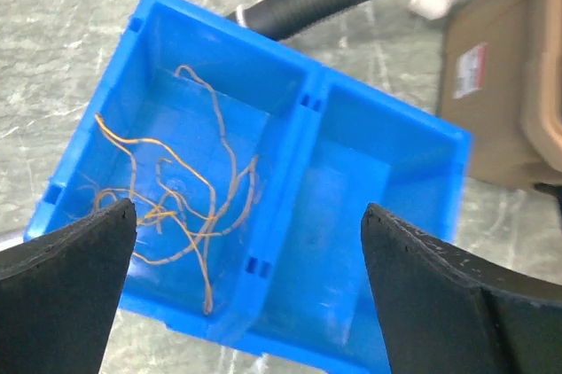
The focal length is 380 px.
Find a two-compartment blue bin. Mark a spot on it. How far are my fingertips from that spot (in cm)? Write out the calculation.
Where the fingertips would meet: pixel (248, 208), depth ≈ 14.9 cm
Two-compartment blue bin: pixel (352, 150), depth ≈ 43.1 cm
Ahead = object depth − fingertip depth = 43.1 − 14.9 = 28.2 cm
Right of the fingertips ≈ 10.5 cm
Down from the fingertips ≈ -3.3 cm
Straight-line distance = √(ahead² + right² + down²) = √(28.2² + 10.5² + (-3.3)²) = 30.3 cm
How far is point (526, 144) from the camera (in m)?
0.324
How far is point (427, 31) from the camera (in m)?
0.494
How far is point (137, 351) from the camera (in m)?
0.348
